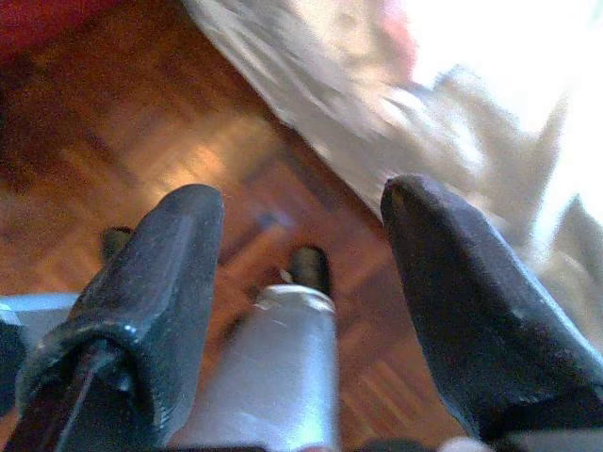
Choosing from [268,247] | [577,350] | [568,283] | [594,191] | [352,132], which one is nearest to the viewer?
[577,350]

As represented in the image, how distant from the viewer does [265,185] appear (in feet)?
2.143

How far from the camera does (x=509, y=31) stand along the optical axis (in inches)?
8.34

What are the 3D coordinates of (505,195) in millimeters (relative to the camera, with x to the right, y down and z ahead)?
(139, -19, 254)

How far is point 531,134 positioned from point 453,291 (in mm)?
205

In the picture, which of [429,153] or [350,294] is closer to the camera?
[429,153]

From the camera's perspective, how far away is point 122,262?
62mm

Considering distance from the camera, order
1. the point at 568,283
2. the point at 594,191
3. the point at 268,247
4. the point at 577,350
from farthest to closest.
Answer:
the point at 268,247 > the point at 568,283 > the point at 594,191 > the point at 577,350

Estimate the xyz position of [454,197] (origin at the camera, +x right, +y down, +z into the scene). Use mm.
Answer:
(32, -5, 77)

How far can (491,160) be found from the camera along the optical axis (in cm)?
24.5

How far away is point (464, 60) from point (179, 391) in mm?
233

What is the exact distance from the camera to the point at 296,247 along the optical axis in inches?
26.06

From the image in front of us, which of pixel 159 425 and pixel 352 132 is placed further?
pixel 352 132

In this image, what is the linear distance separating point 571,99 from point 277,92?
29.0 centimetres

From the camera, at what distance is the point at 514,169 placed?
240 millimetres

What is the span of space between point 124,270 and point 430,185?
2.49 inches

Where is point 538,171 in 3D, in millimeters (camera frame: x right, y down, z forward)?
(149, -32, 234)

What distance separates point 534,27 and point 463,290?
0.216m

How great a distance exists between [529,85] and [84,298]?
24.8 cm

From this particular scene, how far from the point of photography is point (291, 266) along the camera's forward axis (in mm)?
650

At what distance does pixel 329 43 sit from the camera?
0.254m

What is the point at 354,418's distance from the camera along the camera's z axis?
0.680m
